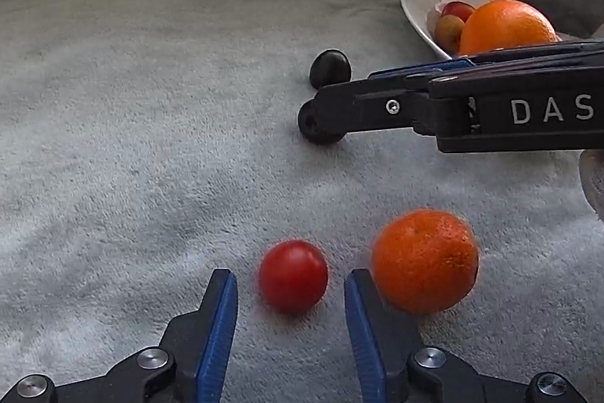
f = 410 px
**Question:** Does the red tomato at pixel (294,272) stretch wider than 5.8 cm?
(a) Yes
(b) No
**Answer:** (b)

